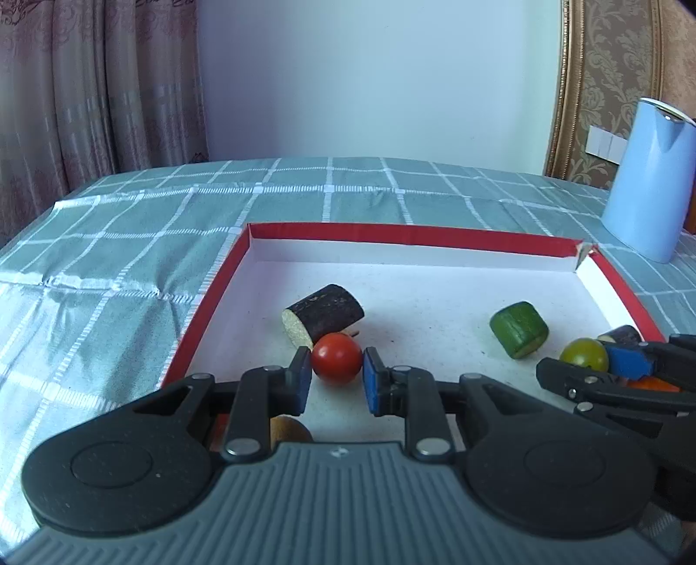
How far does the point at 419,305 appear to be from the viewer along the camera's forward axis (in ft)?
0.74

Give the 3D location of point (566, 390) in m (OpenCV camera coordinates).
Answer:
(0.118, 0.060, 0.131)

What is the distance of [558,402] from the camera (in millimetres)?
154

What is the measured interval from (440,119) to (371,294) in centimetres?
90.1

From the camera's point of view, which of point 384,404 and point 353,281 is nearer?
point 384,404

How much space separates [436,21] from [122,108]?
96.7 cm

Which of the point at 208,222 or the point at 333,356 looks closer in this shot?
the point at 333,356

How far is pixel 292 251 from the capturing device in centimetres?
26.1

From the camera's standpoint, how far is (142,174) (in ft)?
1.65

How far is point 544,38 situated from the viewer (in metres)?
0.64

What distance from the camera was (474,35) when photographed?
0.72m

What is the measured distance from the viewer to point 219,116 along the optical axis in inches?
42.28

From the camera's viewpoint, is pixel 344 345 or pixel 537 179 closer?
pixel 344 345

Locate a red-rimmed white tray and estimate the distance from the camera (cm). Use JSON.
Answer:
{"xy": [209, 296], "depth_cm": 18.7}

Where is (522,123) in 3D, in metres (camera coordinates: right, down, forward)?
(0.584, -0.487, 0.832)

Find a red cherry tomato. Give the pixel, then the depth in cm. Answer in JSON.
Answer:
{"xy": [336, 358], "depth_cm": 14.0}

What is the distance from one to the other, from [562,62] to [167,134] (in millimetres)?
1302

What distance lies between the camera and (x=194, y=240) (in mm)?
299

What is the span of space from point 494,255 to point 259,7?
1.13 m
